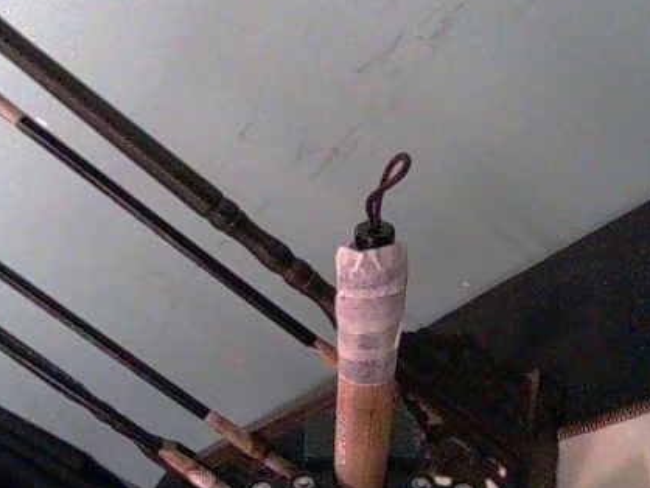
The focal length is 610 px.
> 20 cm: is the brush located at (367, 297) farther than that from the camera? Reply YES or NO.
NO.
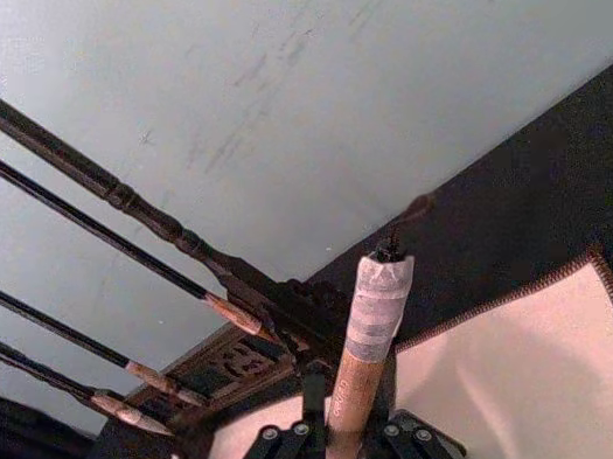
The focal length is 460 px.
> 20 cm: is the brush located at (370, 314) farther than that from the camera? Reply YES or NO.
NO.
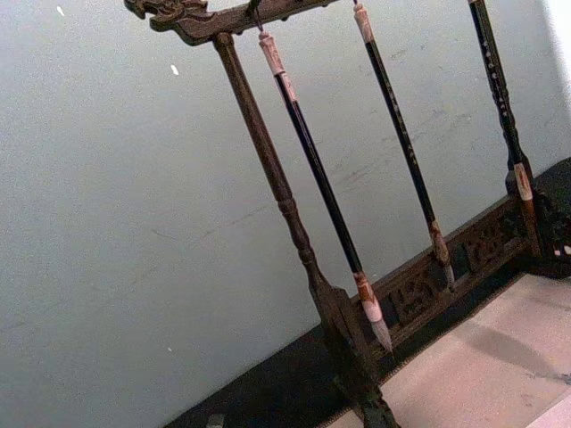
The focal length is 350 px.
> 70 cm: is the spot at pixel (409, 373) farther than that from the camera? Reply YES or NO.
NO.
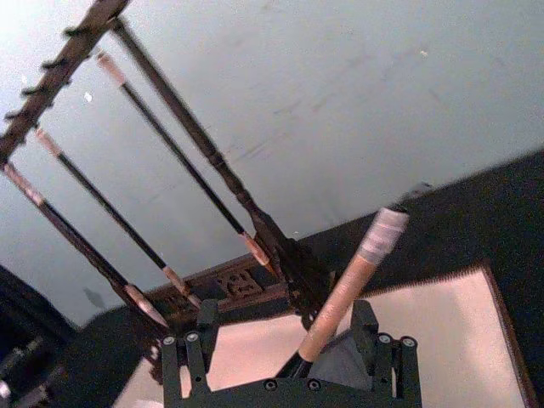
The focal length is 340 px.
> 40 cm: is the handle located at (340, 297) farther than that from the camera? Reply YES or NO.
NO.
